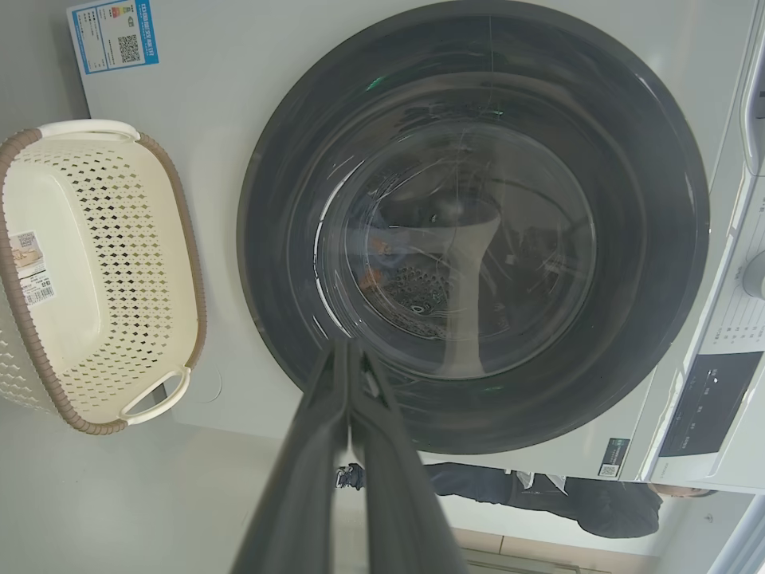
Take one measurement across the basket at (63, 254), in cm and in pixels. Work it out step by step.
Real span ≈ 26.1 cm
Edges: (23, 132), (122, 428)
Span in pixels = √((122 − 23)² + (428 − 132)²) = 312 px
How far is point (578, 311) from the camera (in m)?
0.380
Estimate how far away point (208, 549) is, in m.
0.757
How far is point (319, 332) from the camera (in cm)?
44.8
